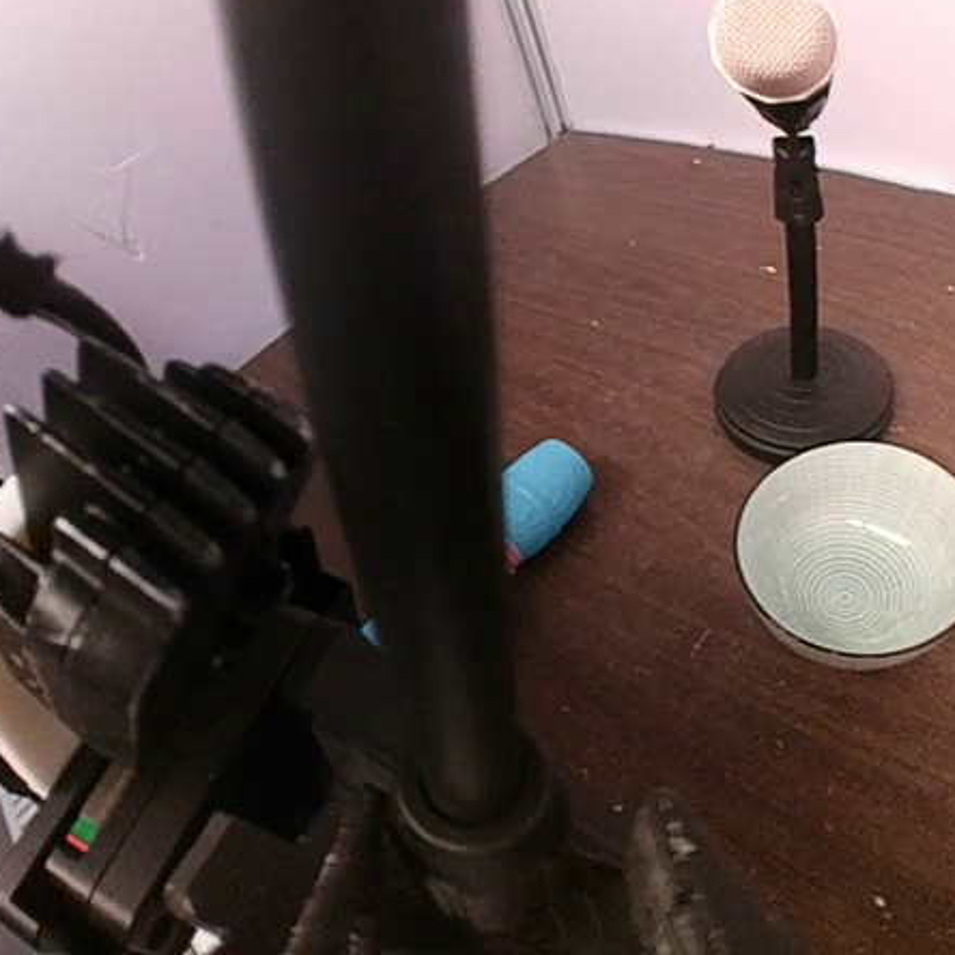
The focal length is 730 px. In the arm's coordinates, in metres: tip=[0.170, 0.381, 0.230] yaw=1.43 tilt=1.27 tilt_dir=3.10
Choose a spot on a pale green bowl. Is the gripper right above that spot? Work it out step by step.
Pale green bowl: at (861, 551)
Spot straight below the gripper: (506, 824)
Offset right in the picture ≈ 0.117 m
Offset up in the picture ≈ 0.161 m
Picture right, in the arm's axes = (cos(yaw), sin(yaw)) = (cos(1.43), sin(1.43)) = (0.140, 0.990)
Picture up, in the arm's axes = (-sin(yaw), cos(yaw)) = (-0.990, 0.140)
Move = offset right · picture right + offset up · picture up = 0.117 · (0.140, 0.990) + 0.161 · (-0.990, 0.140) = (-0.143, 0.138) m
Goal = tip + move = (0.170, 0.381) + (-0.143, 0.138) = (0.027, 0.519) m
Distance to move = √((-0.143)² + 0.138²) = 0.199 m
Lined up (within 0.02 m)? 0.199 ≥ 0.02, so no
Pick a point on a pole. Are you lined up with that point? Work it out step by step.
Pole: at (377, 353)
Spot straight below the gripper: (506, 824)
Offset right in the picture ≈ 0.016 m, after correcting for the viewing angle (in raw pixels, the point is left of the landing spot)
Offset up in the picture ≈ 0.000 m
Picture right, in the arm's axes = (cos(yaw), sin(yaw)) = (cos(1.43), sin(1.43)) = (0.140, 0.990)
Picture up, in the arm's axes = (-sin(yaw), cos(yaw)) = (-0.990, 0.140)
Move = offset right · picture right + offset up · picture up = 0.016 · (0.140, 0.990) + 0.000 · (-0.990, 0.140) = (0.002, 0.016) m
Goal = tip + move = (0.170, 0.381) + (0.002, 0.016) = (0.172, 0.397) m
Distance to move = √(0.002² + 0.016²) = 0.016 m
Lined up (within 0.02 m)? 0.016 < 0.02, so yes
